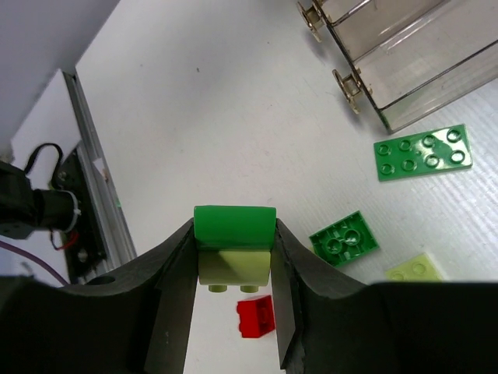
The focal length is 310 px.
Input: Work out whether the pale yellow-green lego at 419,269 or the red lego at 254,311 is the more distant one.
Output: the red lego
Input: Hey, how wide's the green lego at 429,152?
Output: about 3.2 centimetres
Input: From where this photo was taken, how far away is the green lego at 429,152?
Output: about 23.0 centimetres
